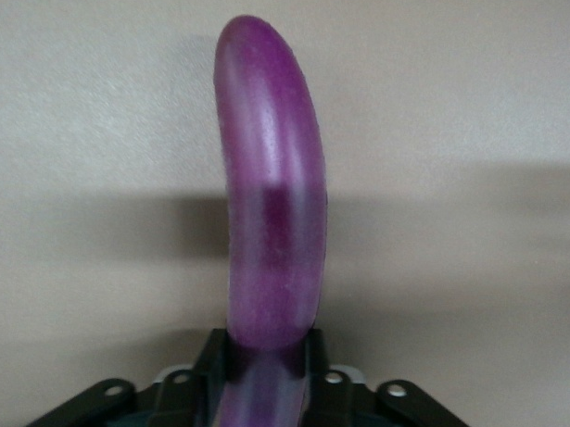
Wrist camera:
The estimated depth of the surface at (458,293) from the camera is 19.7 cm.
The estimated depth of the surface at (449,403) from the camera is 20.5 cm.
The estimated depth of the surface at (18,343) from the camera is 15.2 cm.
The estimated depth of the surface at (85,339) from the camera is 15.8 cm.
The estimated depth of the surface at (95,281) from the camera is 15.6 cm.
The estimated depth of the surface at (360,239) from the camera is 18.0 cm.
